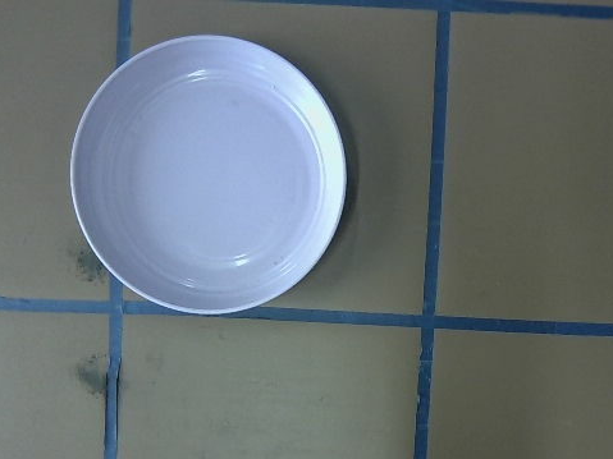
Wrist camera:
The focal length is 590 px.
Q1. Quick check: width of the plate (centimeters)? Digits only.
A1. 19.8

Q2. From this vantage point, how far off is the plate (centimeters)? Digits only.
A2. 44.7

